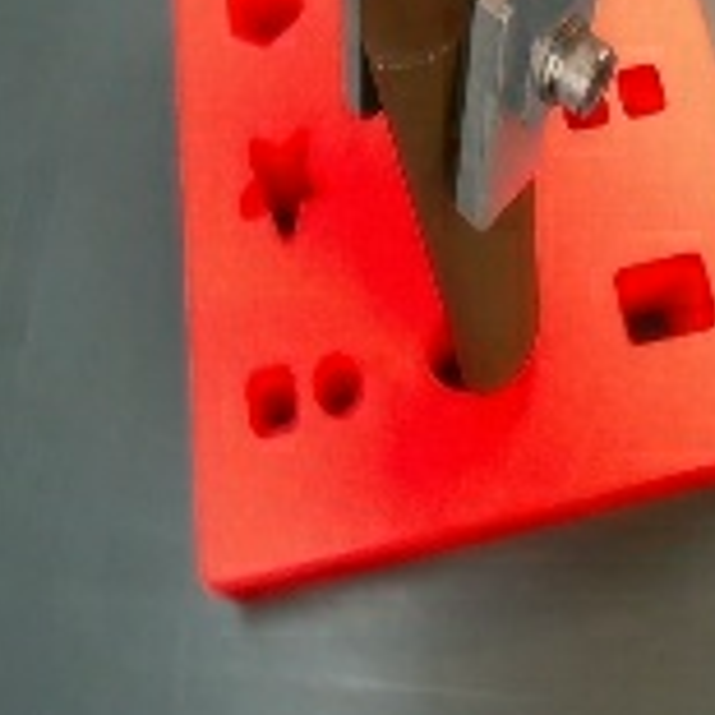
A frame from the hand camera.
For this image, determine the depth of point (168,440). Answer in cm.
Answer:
About 32.8 cm.
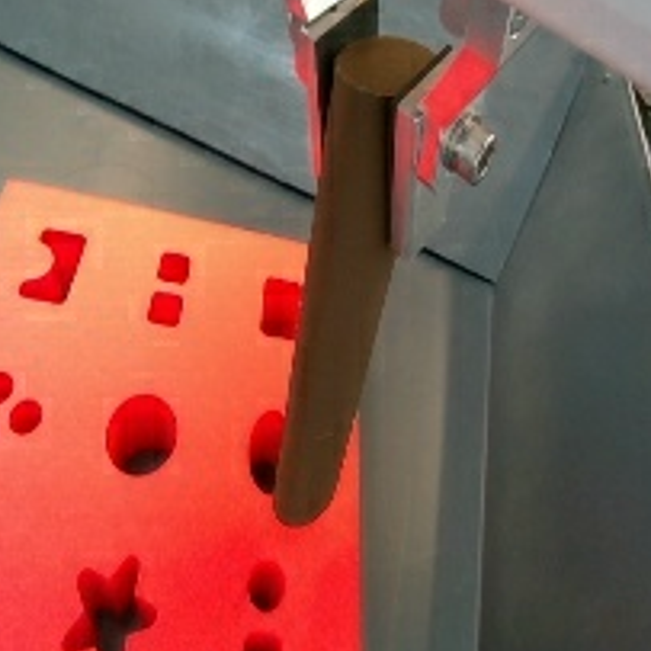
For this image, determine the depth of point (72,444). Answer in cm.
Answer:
About 25.8 cm.
